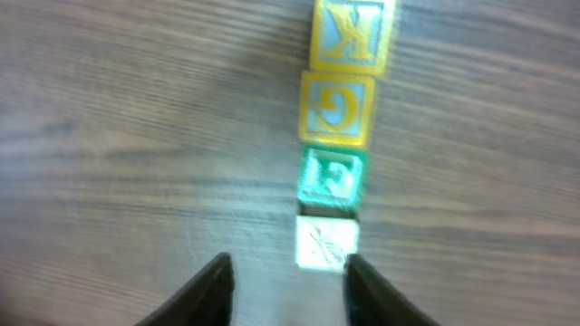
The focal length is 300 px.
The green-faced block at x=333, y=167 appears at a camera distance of 13 cm.
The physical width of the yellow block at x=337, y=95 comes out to 3 cm.
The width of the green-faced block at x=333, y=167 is 3 cm.
